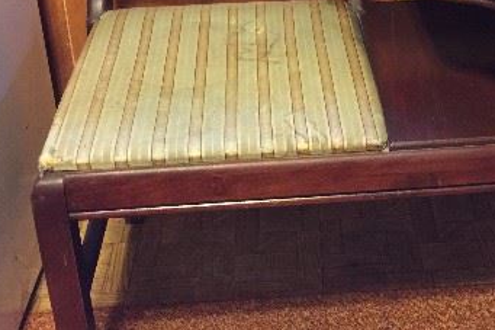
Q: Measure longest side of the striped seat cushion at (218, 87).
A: Approximately 0.39 m
